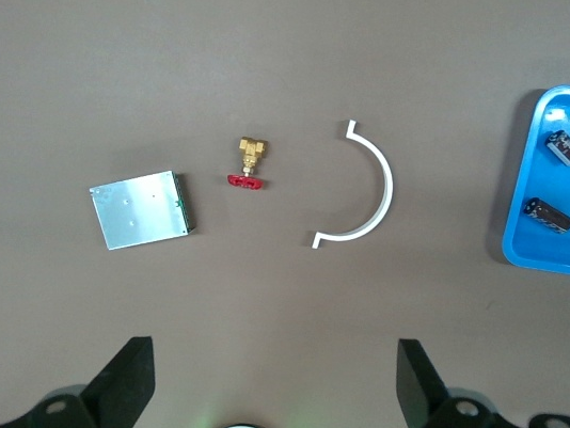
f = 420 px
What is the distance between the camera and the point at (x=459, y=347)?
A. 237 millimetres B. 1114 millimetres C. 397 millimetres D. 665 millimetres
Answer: D
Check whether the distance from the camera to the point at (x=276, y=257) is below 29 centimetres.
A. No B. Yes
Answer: A
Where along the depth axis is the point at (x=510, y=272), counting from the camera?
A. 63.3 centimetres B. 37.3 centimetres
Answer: A
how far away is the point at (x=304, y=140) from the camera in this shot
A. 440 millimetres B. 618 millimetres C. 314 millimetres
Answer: B
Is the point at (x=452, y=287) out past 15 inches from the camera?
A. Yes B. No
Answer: A
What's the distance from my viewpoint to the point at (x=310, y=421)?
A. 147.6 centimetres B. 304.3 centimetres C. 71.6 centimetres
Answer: C
